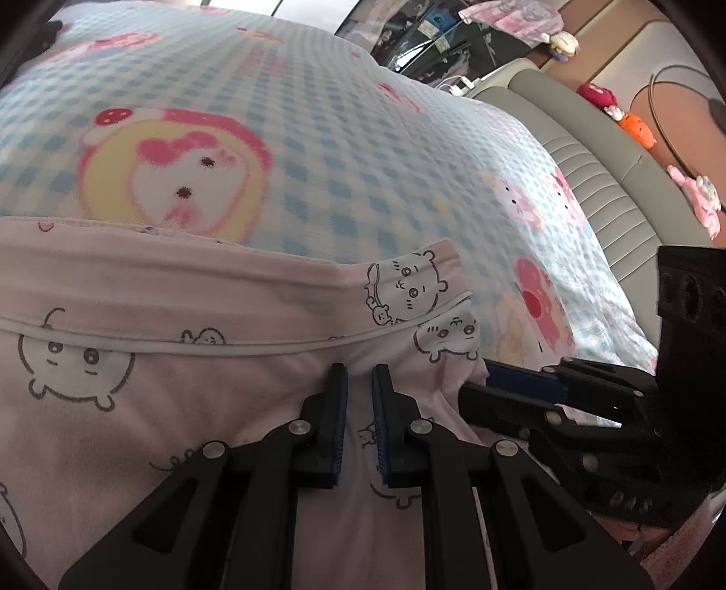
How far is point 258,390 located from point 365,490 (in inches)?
2.27

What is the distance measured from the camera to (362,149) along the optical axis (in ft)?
0.709

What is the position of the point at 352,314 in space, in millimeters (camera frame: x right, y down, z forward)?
(-2, 6, 124)

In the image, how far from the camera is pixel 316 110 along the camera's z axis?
0.222m

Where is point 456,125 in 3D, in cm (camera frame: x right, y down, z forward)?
(24.2, -42.0, 54.7)

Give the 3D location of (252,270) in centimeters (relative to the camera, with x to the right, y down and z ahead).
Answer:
(-4.0, -1.2, 10.3)

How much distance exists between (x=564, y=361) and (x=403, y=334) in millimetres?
112

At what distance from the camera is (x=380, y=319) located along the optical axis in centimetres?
12.8

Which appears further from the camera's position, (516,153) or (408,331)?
(516,153)

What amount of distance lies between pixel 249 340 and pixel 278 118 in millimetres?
176

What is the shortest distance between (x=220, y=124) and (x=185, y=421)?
166 millimetres

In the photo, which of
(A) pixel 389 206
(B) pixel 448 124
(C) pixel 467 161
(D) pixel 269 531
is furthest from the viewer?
(B) pixel 448 124

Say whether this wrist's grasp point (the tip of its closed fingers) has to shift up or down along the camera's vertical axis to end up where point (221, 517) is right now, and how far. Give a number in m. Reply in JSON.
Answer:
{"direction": "down", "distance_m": 0.018}

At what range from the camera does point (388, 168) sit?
0.219 meters

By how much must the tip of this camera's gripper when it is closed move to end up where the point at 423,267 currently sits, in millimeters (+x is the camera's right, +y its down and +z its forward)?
(36, -52, 14)

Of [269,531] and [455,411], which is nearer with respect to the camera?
[269,531]

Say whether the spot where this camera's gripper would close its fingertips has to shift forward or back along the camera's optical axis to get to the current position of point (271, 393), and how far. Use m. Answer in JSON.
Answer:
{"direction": "back", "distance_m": 0.036}

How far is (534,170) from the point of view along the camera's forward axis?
1.789 feet

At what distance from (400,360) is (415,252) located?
0.199 ft

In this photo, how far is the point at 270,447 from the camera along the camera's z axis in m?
0.067

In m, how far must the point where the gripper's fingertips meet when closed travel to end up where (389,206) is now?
0.113

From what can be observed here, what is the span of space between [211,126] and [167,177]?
63 mm

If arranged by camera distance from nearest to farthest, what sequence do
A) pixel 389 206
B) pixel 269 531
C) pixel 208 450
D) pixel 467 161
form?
1. pixel 269 531
2. pixel 208 450
3. pixel 389 206
4. pixel 467 161

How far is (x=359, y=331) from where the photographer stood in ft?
0.404

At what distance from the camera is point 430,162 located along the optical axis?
0.988 feet

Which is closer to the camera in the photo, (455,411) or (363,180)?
(455,411)

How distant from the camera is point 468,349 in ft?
0.421
